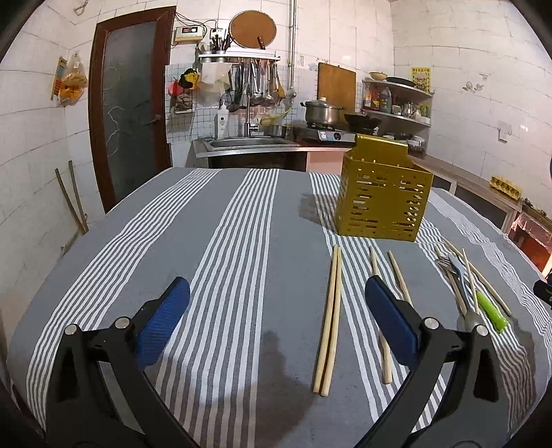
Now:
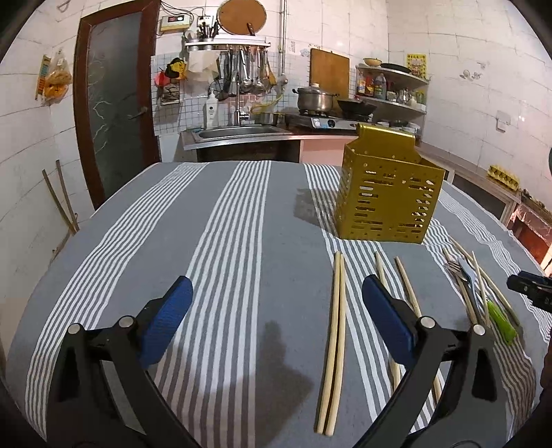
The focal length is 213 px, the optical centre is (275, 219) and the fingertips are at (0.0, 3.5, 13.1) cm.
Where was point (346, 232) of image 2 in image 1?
[344, 229]
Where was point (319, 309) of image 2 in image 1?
[317, 293]
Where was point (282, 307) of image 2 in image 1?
[284, 302]
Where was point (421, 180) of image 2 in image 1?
[412, 182]
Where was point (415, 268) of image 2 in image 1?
[407, 261]
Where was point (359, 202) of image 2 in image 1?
[355, 202]
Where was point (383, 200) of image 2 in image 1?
[377, 201]
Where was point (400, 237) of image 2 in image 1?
[394, 235]
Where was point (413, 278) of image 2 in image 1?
[404, 270]
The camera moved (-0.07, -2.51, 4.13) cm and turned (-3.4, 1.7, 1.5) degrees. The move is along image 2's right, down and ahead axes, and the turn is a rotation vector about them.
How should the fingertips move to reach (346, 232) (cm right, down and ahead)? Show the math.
Same point in image 1: (344, 229)
Lens distortion: small
Corrected for the turn = (344, 229) rotated by (3.4, -1.7, -1.5) degrees = (337, 215)
Shift in y = 215 − 232 = -17 px
Pixels from centre = 215 − 219 = -4 px
Depth = (focal length × move down − pixels from centre × move ahead) ÷ shift = (213 × (-2.51) − (-4) × 4.13) ÷ (-17) = (-534.63 − (-16.52)) ÷ (-17) = -518.11 ÷ (-17) = 30.5 cm
Right of the camera ≈ 10.5 cm
Down from the camera ≈ 1.9 cm
Offset = (right, down, depth) − fingertips = (10.5, 1.9, 30.5) − (0.0, 3.5, 13.1) = (10.5, -1.6, 17.4) cm
If I closed now, would that point be between the fingertips? no
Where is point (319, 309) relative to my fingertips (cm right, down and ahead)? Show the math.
Same point in image 1: (317, 293)
Lens distortion: too large to triangulate
Estimated depth ≈ 19.9 cm
Right of the camera ≈ 4.5 cm
Down from the camera ≈ 9.1 cm
Offset = (right, down, depth) − fingertips = (4.5, 9.1, 19.9) − (0.0, 3.5, 13.1) = (4.5, 5.6, 6.8) cm
If I closed now, would that point be between the fingertips? no
